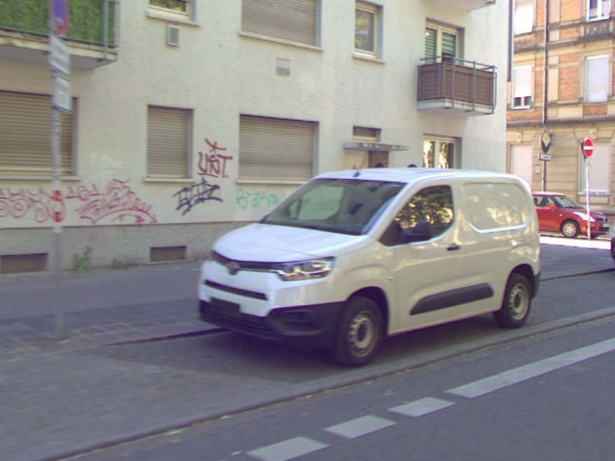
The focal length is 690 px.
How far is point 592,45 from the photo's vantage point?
32928mm

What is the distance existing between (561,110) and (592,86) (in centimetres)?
170

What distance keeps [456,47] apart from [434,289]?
12.5 meters

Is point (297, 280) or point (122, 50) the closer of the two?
point (297, 280)

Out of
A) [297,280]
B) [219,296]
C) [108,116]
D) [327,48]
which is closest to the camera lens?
[297,280]

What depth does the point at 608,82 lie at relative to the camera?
107 feet

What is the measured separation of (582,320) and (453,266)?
8.48ft

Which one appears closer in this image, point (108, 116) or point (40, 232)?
point (40, 232)

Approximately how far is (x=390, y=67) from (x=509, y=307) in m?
9.11

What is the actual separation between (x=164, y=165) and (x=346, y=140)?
456cm

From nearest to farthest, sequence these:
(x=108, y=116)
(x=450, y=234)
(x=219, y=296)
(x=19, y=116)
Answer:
(x=219, y=296), (x=450, y=234), (x=19, y=116), (x=108, y=116)

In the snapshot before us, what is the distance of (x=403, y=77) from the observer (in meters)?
16.5

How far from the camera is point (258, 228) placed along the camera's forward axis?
272 inches

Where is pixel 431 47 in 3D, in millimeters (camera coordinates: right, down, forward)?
(3098, -4446, 17680)

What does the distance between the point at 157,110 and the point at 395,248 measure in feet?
22.1

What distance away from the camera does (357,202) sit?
8602 millimetres

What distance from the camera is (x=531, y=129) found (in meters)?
35.4

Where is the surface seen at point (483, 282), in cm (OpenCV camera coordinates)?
(189, 54, 779)

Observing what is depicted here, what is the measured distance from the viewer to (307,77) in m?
14.3

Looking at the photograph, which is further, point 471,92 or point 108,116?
point 471,92

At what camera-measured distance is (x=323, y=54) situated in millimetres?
14618

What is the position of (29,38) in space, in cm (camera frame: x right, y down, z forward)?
(-393, -262, 940)

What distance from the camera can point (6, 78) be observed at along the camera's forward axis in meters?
9.96
